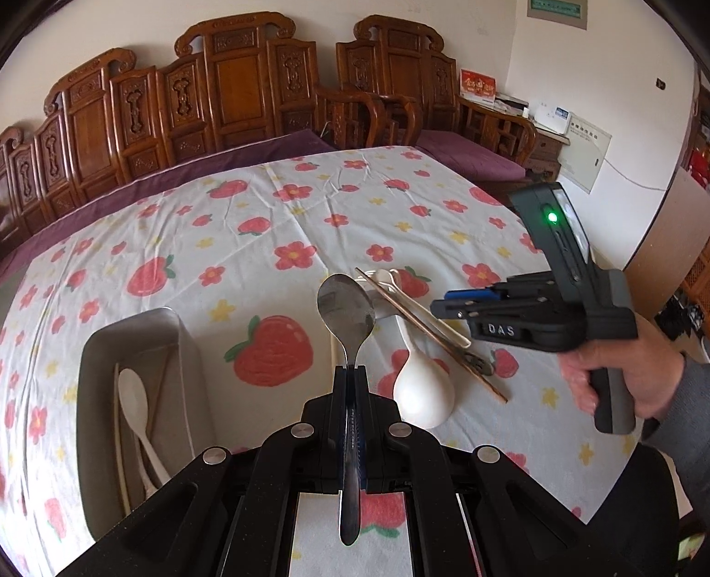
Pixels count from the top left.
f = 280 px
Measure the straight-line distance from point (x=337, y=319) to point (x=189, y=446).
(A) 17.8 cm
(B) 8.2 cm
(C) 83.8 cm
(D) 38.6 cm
A
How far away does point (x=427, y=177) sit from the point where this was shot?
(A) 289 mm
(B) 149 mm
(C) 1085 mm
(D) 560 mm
D
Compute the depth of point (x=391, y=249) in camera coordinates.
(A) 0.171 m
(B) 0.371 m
B
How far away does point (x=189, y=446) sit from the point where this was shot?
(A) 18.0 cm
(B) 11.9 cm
A
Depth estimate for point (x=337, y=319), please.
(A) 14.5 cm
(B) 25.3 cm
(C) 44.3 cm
A
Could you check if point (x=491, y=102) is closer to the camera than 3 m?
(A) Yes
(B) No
A
